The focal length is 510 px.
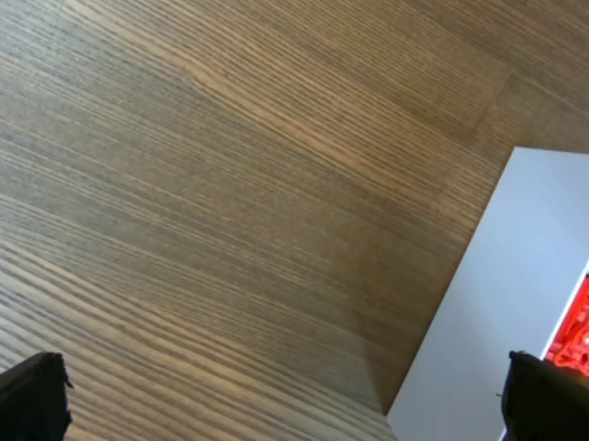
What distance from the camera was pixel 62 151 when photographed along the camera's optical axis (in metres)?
0.26

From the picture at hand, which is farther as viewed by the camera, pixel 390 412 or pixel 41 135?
pixel 390 412

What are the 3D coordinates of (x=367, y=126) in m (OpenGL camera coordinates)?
(0.041, 0.054, -0.287)

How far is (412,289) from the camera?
12.28 inches

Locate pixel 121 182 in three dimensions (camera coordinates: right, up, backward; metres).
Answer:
(-0.093, 0.021, -0.270)

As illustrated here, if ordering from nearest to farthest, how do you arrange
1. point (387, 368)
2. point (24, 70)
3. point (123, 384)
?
point (24, 70), point (123, 384), point (387, 368)

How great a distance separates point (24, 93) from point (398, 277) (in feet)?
0.76

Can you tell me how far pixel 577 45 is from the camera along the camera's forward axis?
0.982 ft

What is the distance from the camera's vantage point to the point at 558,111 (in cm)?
30.5

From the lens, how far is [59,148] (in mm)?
261

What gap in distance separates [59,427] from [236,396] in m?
0.22

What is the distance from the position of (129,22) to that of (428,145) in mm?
178

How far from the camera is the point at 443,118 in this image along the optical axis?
11.56 inches

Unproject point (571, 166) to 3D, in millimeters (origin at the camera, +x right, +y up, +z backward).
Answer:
(139, 27, -253)

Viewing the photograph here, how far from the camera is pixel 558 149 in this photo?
31.0 cm

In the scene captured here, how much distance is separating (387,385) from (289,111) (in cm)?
18.1

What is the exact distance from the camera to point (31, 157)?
26.0cm

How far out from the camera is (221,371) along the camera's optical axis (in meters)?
0.30

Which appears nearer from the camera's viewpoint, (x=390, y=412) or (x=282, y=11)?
(x=282, y=11)

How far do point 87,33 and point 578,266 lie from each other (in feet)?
0.86

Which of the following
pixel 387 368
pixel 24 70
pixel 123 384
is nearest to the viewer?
pixel 24 70

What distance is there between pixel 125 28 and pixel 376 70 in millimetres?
137

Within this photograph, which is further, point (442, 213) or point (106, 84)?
point (442, 213)
